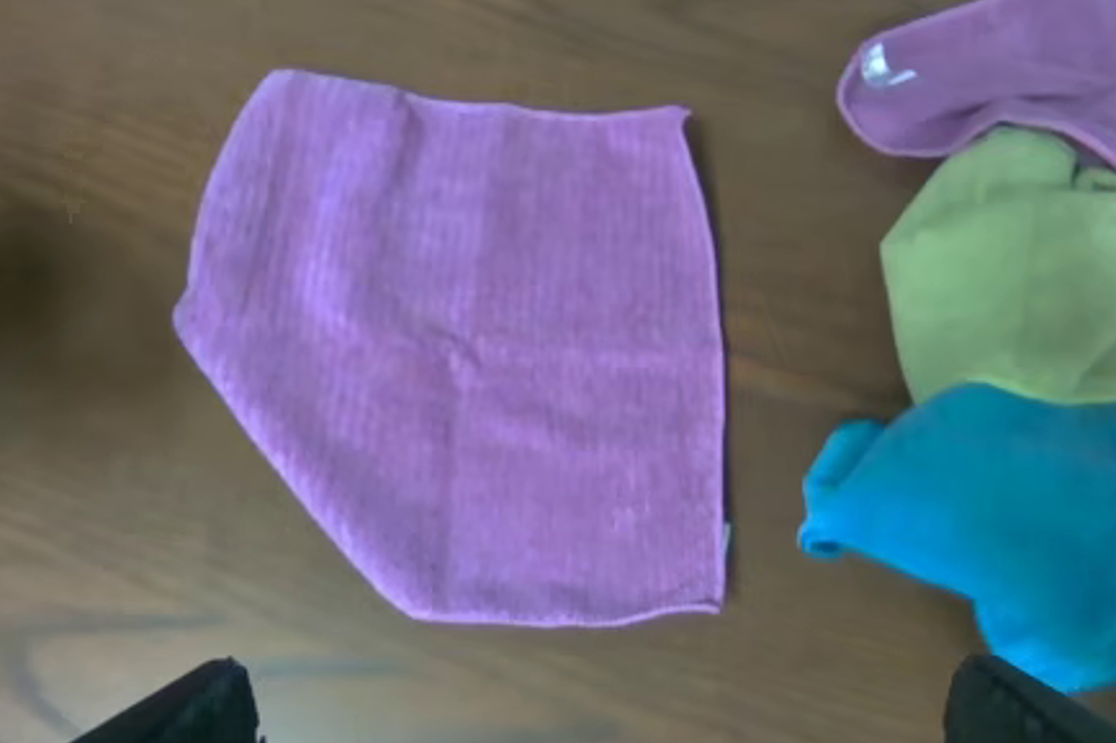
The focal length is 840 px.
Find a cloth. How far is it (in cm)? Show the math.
Pixel: (446, 317)
Edge pixels: (189, 349), (721, 349)
Size in the image = 721 − 189 = 532 px
Actual size ≈ 28.0 cm
Depth = focal length × actual size ÷ size in the image = 840 × 28.0 ÷ 532 = 44.2 cm
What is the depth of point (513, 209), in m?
0.476
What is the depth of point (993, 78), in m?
0.478
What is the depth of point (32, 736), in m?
0.384
